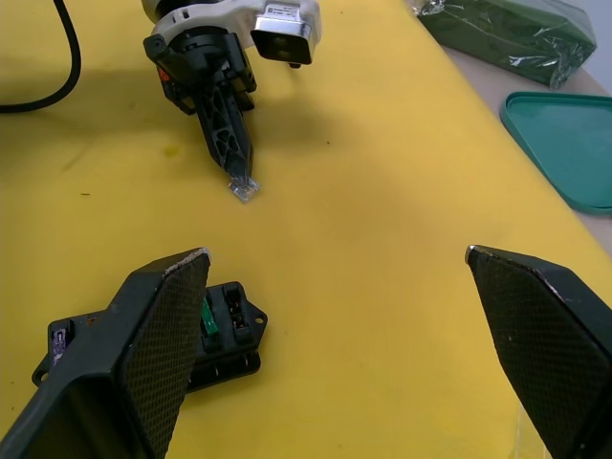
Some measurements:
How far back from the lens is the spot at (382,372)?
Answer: about 20.5 cm
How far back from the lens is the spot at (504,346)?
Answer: about 8.6 cm
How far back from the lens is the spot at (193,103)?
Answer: about 26.6 cm
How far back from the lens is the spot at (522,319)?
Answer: about 7.8 cm
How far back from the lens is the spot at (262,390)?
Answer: about 18.9 cm
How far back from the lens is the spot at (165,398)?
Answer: about 7.1 cm
